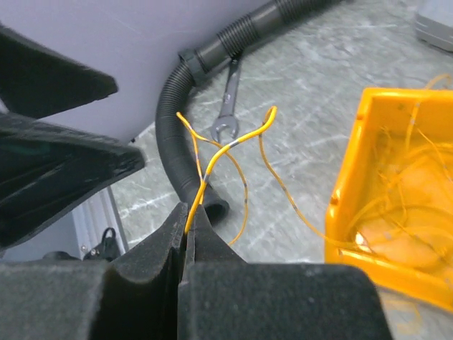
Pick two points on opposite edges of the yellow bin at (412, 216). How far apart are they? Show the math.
Physical size: about 18.4 cm
Edge pixels: (411, 296), (416, 89)
Size in pixels = sqrt((416 - 411)^2 + (296 - 89)^2) = 207 px
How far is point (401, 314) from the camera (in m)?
0.290
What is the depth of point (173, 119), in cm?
50.1
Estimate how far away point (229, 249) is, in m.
0.089
